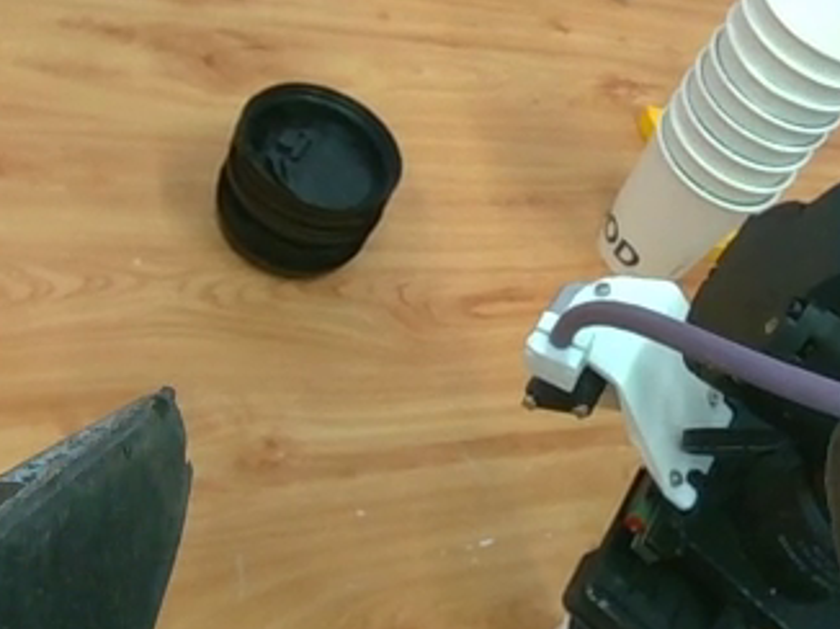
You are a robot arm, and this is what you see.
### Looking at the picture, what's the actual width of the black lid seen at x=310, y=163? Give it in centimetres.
roughly 8.6 centimetres

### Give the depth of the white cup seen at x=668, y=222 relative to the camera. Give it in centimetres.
About 69.0 centimetres from the camera.

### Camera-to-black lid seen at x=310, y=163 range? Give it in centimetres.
Roughly 61.4 centimetres from the viewpoint.

